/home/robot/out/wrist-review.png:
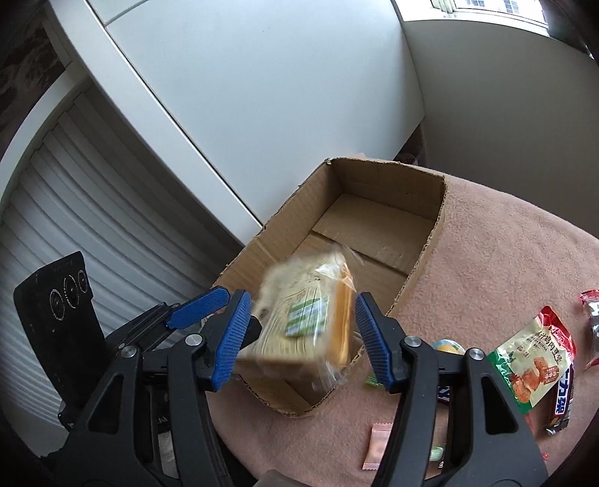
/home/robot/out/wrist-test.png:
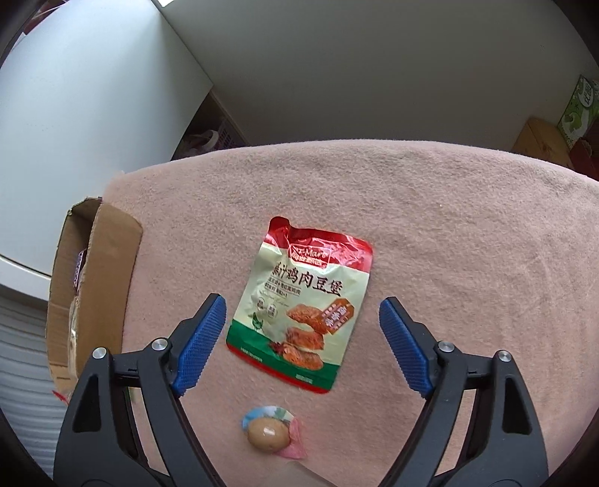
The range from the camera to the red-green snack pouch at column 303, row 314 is 12.8 cm.
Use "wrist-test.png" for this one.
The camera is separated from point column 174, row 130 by 45.3 cm.
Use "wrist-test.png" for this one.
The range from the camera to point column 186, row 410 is 12.9 cm.
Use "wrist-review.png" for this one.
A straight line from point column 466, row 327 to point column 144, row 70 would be 40.4 cm long.
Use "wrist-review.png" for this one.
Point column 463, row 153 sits 56.5 cm from the camera.
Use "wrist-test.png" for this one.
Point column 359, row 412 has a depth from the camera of 10.4 cm.
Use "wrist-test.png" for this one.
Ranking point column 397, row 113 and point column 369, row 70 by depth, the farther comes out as point column 397, row 113.
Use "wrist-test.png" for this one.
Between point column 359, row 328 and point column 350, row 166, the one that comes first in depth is point column 359, row 328.
